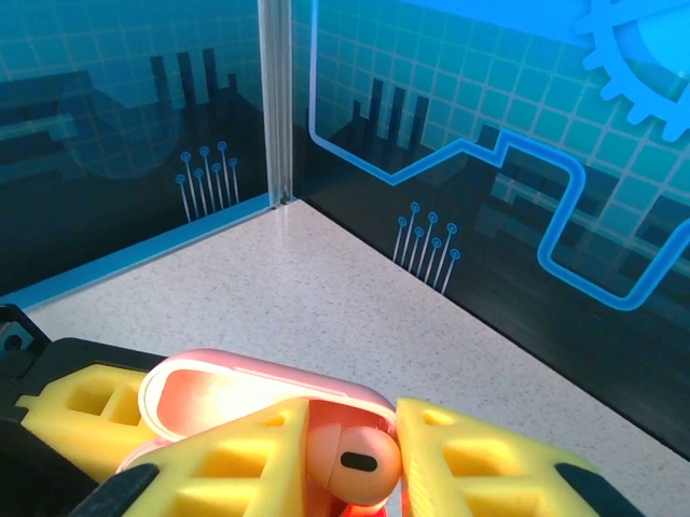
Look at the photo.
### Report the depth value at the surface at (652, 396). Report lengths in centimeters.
52.4 cm.

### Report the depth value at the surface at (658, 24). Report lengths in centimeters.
38.1 cm.

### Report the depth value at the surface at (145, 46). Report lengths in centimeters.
61.6 cm.

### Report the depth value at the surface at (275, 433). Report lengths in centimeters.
7.4 cm.

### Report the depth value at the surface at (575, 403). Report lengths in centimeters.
57.2 cm.

